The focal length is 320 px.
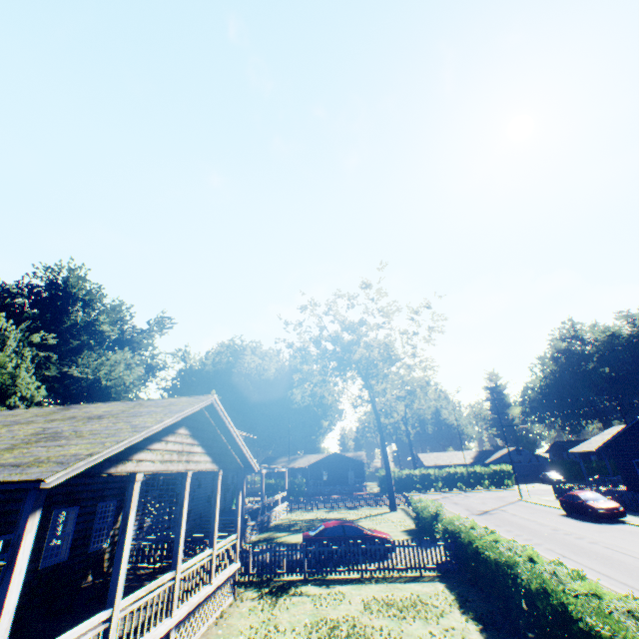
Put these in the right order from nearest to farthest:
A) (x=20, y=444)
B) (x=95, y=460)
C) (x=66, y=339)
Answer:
1. (x=95, y=460)
2. (x=20, y=444)
3. (x=66, y=339)

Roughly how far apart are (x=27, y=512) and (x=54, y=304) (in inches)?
1713

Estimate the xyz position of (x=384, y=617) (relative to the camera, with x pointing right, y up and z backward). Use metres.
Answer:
(2.03, -9.27, -9.94)

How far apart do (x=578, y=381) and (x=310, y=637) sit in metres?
83.8

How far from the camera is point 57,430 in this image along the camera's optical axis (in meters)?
7.31

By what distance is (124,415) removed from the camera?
8383 mm

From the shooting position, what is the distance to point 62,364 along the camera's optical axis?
3722 cm

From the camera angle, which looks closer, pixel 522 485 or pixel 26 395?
pixel 26 395

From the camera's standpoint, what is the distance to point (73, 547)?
36.6 feet

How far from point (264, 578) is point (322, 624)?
18.5 feet

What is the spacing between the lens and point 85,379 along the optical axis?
36562 millimetres

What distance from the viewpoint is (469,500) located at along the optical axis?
3588cm

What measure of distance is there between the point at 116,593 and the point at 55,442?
3.30 m

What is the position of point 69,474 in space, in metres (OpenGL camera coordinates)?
(-3.92, -2.43, -5.01)

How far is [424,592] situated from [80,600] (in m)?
11.6

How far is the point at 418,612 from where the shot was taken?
1020cm

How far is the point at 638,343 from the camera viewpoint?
209 feet

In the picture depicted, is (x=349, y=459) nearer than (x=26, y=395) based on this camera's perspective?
No

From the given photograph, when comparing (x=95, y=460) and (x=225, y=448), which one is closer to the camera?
(x=95, y=460)

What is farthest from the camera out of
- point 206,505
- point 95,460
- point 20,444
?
point 206,505

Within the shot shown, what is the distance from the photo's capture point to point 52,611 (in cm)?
905

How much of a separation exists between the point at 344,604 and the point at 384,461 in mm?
23645

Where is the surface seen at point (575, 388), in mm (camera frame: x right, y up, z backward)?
(54657, -14809, -68188)
